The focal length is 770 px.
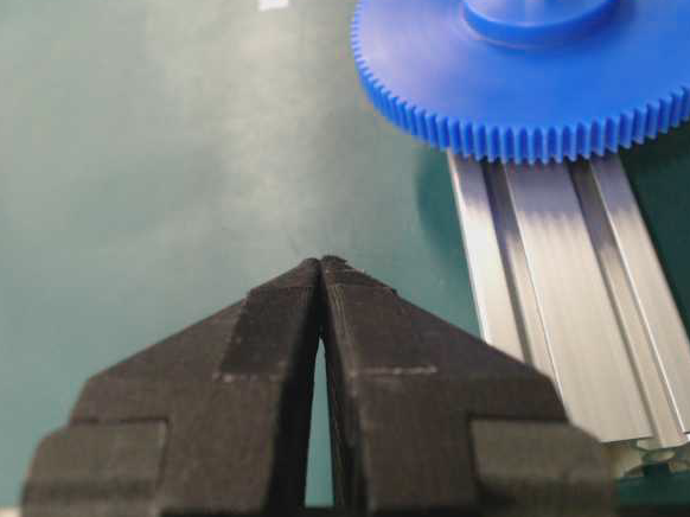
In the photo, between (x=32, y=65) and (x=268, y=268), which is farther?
(x=32, y=65)

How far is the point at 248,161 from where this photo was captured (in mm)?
368

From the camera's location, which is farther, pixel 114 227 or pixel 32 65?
pixel 32 65

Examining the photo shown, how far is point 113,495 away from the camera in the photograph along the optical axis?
66 millimetres

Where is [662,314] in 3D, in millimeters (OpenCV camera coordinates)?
(99, 18, 243)

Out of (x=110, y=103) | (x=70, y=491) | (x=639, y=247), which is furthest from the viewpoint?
(x=110, y=103)

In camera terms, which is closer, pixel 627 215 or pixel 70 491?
pixel 70 491

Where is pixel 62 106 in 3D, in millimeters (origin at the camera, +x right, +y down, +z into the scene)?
(-159, -86, 430)

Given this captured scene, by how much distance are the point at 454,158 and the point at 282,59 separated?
145 millimetres

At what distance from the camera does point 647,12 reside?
0.947 ft

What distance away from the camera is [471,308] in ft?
0.948

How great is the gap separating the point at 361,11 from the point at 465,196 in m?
0.097

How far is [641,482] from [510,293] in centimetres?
7.3

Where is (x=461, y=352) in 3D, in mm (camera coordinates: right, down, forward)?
(14, 11, 91)

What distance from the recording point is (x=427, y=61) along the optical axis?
29.8 cm

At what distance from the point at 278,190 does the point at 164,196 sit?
2.26 inches

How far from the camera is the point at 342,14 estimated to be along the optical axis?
0.427 meters

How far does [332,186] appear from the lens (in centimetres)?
34.5

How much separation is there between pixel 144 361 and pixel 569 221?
0.717 ft

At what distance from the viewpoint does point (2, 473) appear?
28.7 centimetres

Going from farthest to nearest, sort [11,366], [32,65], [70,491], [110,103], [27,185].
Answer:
[32,65]
[110,103]
[27,185]
[11,366]
[70,491]

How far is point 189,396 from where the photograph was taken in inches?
2.99

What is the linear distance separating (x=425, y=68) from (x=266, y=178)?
0.098 meters
